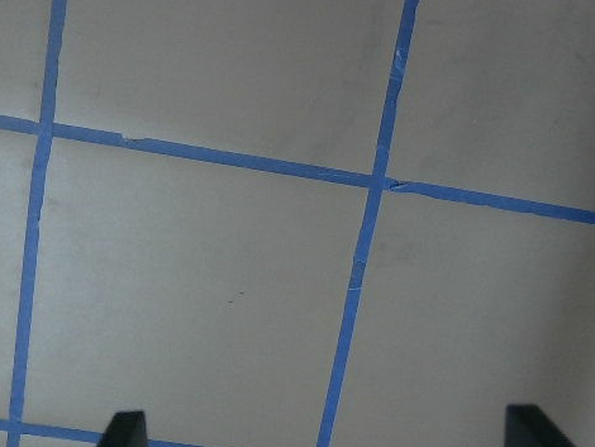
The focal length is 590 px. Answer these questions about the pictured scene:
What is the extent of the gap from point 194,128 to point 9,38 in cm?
14.6

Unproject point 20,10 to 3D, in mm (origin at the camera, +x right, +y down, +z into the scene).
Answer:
(-198, -152, 409)

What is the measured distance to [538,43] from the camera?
17.28 inches

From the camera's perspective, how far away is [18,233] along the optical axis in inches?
17.43

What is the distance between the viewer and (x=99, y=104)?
42.6 cm

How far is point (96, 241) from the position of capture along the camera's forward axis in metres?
0.448

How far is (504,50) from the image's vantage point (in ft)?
1.438

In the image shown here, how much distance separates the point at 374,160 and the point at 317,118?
0.054 m

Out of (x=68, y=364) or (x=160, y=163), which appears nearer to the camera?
(x=160, y=163)

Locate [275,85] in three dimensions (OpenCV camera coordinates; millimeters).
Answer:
(-17, -103, 432)

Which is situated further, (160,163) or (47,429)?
(47,429)

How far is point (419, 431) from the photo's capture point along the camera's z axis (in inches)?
19.70

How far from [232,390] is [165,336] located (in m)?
0.071

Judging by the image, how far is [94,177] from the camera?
1.436 feet

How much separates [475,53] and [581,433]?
0.335 meters

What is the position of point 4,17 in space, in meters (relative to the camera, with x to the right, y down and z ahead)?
(-0.210, -0.148, 0.409)

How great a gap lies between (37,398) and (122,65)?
0.275 meters

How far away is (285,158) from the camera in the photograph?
0.444 metres

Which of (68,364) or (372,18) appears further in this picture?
(68,364)

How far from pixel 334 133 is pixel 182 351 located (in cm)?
21.1

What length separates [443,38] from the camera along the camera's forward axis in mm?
434
